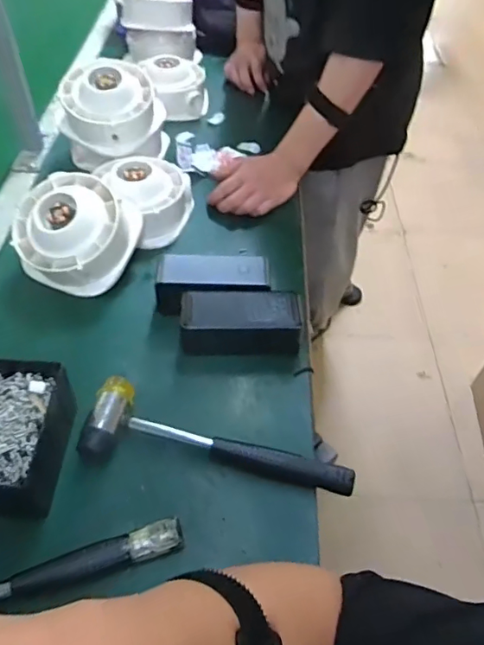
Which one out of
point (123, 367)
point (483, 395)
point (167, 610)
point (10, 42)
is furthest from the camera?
point (483, 395)

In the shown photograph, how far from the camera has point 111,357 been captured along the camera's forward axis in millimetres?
565

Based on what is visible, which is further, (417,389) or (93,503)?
(417,389)

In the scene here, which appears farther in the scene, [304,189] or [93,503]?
[304,189]

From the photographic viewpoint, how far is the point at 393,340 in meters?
1.580

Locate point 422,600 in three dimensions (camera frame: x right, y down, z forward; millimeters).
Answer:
(107, 165, 303)

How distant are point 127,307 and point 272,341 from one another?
0.606ft

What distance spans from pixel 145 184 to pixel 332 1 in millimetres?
364

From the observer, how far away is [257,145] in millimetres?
845

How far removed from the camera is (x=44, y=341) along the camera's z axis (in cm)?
57.1

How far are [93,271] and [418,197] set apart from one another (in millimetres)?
1713

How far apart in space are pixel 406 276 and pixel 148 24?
1062 mm

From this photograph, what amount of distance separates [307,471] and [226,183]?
41.7 centimetres

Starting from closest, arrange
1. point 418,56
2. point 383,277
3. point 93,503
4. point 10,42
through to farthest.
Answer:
1. point 93,503
2. point 10,42
3. point 418,56
4. point 383,277

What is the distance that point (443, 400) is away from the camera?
1.420 m

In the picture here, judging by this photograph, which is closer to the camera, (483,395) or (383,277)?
(483,395)

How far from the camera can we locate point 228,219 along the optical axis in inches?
28.82

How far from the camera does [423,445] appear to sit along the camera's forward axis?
1.370 m

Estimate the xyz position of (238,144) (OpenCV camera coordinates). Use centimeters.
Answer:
(-0.6, -29.6, 85.1)

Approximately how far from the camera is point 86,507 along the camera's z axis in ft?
1.486

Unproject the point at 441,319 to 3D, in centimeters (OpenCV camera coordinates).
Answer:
(62.7, -1.0, 160.8)

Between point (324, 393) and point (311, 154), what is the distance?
0.826 meters

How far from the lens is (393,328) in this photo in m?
1.589
